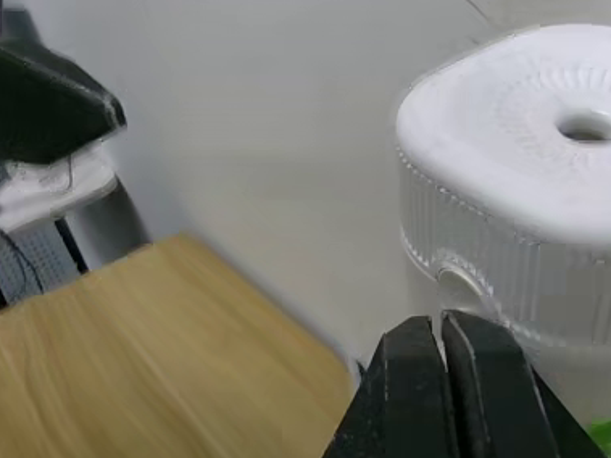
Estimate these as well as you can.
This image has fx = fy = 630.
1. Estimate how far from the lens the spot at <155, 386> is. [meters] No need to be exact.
The depth is 0.48 meters.
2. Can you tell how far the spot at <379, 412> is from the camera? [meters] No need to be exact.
Around 0.07 meters.
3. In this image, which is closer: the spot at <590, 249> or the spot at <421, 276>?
Closer: the spot at <590, 249>
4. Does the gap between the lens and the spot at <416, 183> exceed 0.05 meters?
Yep
